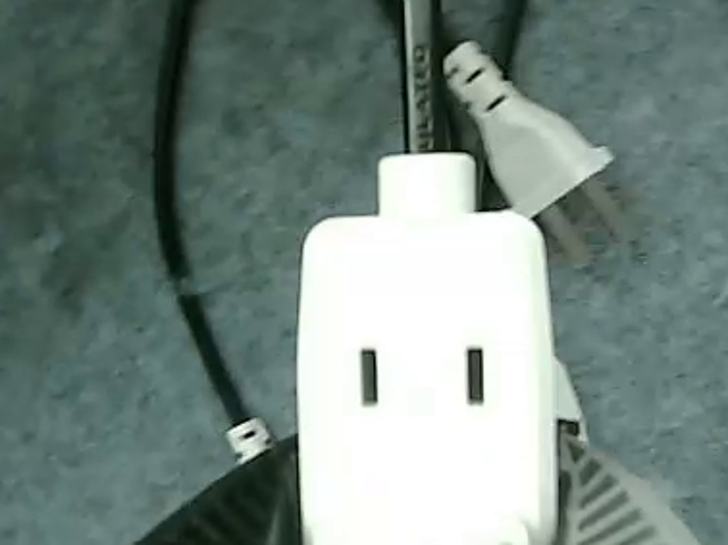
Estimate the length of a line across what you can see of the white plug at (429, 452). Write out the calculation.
Actual size ≈ 3.1 cm
Endpoints: (301, 446), (555, 458)
Size in pixels = √((555 − 301)² + (458 − 446)²) = 254 px
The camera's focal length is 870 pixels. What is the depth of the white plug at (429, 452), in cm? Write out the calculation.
Depth = focal length × actual size / size in pixels = 870 × 3.1 / 254 = 10.6 cm
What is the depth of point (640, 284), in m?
0.196
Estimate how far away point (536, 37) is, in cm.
19.1
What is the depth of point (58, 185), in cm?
21.7
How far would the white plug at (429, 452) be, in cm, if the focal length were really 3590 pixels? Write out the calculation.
Depth = focal length × actual size / size in pixels = 3590 × 3.1 / 254 = 43.8 cm
